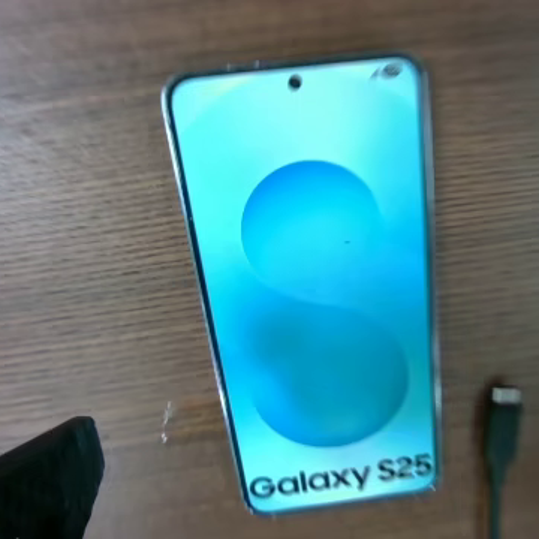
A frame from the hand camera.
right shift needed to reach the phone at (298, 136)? no
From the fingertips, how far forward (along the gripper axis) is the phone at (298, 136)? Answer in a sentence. The axial distance from the jaws to the phone at (298, 136) is 6.5 centimeters.
